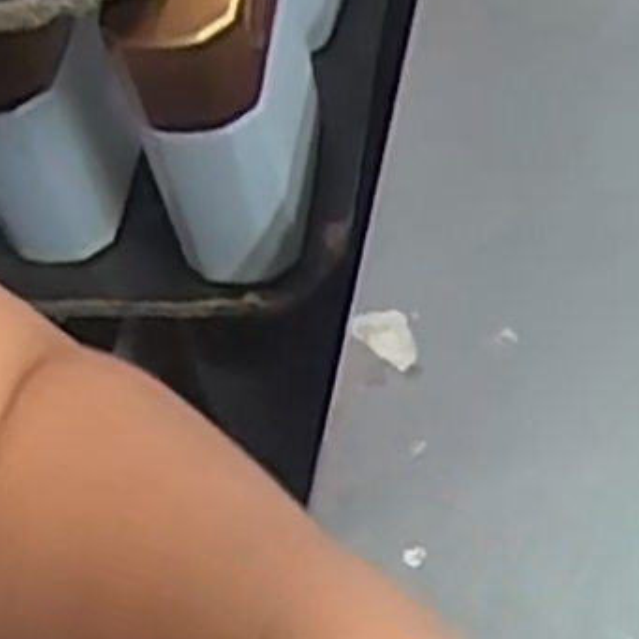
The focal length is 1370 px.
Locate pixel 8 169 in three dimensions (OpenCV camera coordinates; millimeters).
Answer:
(-127, -60, 579)

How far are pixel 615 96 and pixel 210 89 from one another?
14.4cm

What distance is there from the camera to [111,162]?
59.3cm

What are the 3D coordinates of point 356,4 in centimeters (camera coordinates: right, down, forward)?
(1.9, -15.2, 68.9)

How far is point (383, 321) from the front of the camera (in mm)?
421

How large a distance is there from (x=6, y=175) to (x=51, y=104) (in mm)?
40

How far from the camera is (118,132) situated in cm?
58.2

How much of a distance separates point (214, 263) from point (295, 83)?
85 millimetres

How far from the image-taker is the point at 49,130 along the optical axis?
0.571 meters

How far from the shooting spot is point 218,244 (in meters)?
0.582

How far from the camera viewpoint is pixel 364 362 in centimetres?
41.5

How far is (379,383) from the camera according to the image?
411 millimetres

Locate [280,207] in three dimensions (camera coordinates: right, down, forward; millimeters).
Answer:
(-16, -46, 578)

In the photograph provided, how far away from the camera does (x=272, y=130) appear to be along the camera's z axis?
0.563 metres

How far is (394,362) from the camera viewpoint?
16.26 inches
